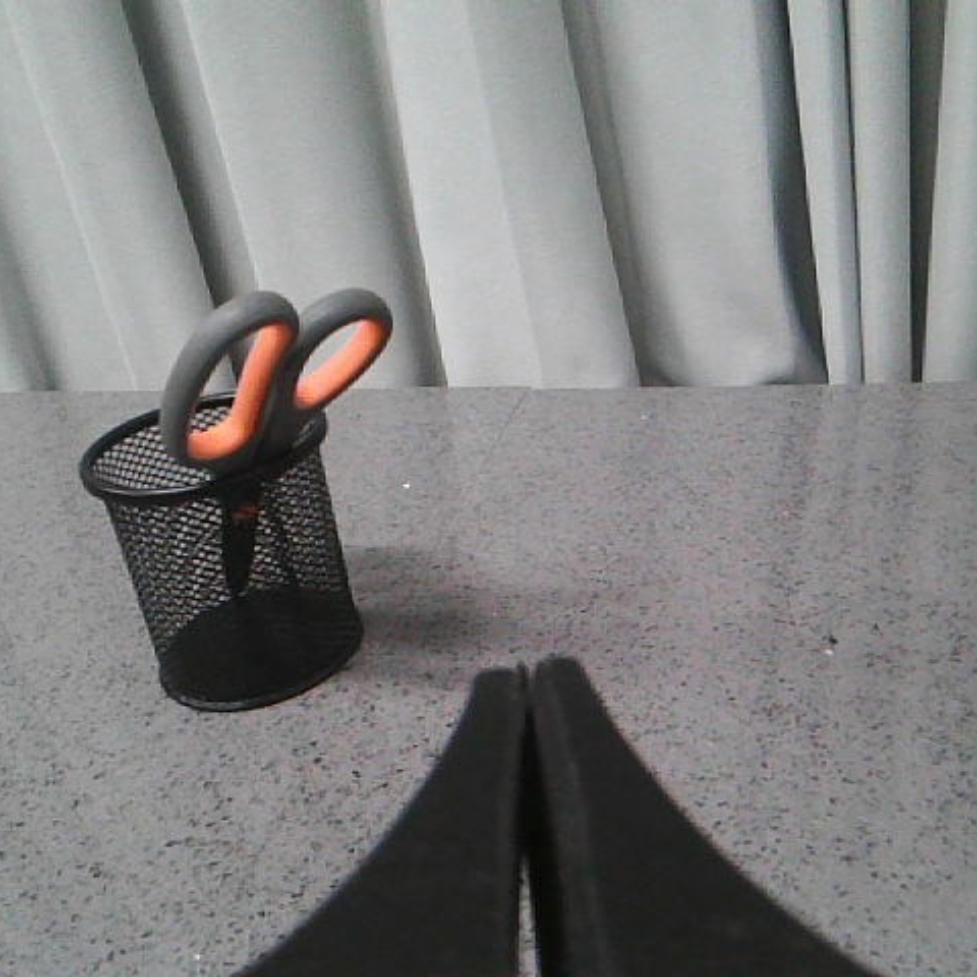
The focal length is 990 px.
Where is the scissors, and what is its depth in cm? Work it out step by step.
Location: (277, 401)
Endpoints: (177, 459), (337, 291)
Apparent span = √((337 − 177)² + (459 − 291)²) = 232 px
True span ≈ 7.3 cm
Depth = focal length × true span / apparent span = 990 × 7.3 / 232 = 31.2 cm
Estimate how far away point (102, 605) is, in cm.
46.0
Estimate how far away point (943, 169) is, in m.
0.566
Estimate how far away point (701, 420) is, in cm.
56.8
